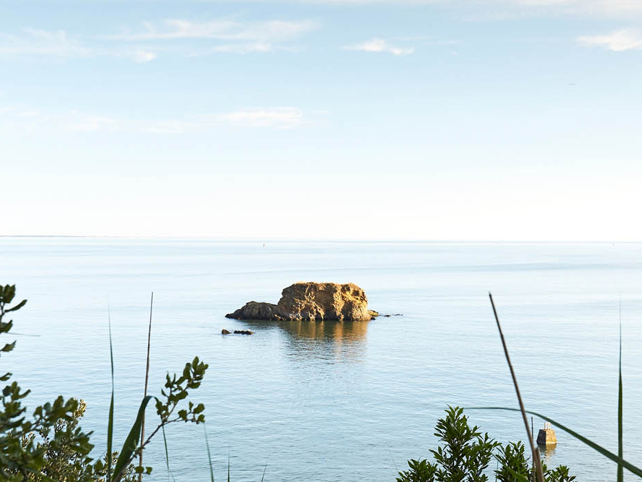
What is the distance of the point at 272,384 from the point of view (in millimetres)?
52730

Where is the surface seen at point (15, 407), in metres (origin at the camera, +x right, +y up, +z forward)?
(-0.58, -0.32, 1.44)

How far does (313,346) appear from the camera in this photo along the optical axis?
68.0m

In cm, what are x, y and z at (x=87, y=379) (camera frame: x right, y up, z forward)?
(-1497, -878, 4812)

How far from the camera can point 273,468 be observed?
1337 inches

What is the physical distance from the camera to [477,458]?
312 inches

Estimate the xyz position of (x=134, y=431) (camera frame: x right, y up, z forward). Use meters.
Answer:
(-0.38, -0.38, 1.52)

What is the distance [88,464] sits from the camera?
73.3 inches

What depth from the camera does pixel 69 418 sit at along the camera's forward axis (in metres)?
1.70

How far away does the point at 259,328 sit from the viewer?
256 ft

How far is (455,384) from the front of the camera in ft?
170

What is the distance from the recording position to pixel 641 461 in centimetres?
3442
